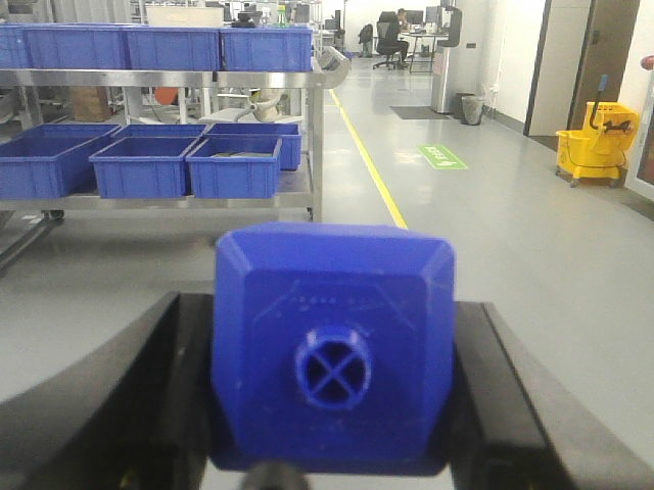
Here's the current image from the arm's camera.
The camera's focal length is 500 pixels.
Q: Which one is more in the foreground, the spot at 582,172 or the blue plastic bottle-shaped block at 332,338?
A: blue plastic bottle-shaped block at 332,338
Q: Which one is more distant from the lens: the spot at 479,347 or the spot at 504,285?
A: spot at 504,285
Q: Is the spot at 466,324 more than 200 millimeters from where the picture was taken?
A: no
